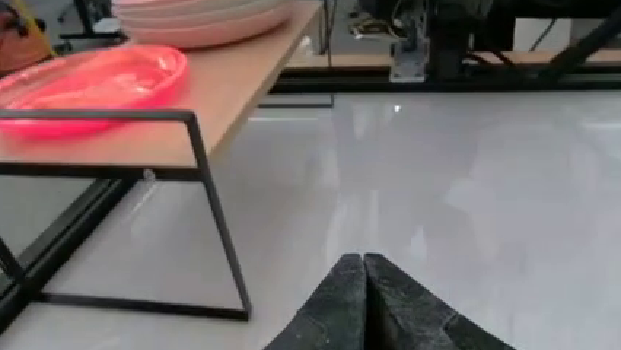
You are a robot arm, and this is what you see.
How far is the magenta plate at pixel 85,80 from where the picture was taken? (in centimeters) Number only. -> 40
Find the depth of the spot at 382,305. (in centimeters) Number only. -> 8
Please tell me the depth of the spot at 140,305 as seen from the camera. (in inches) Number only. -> 15
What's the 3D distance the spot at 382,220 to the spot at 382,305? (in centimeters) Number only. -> 37
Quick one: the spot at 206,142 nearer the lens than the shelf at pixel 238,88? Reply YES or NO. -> YES
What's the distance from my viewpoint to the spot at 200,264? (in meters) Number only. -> 0.42
